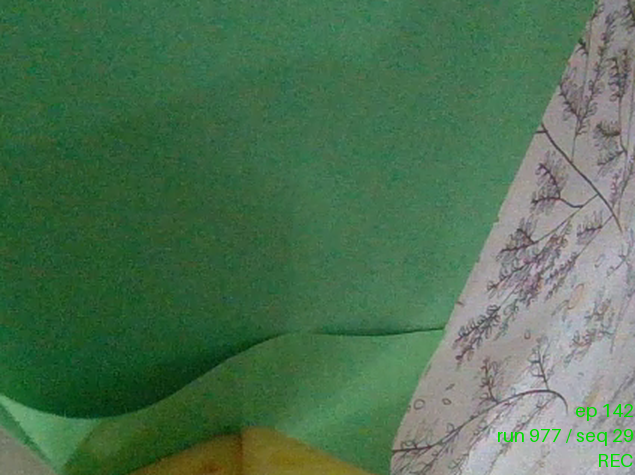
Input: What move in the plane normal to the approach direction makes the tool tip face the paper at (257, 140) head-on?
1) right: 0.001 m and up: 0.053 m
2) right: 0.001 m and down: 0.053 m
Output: 1
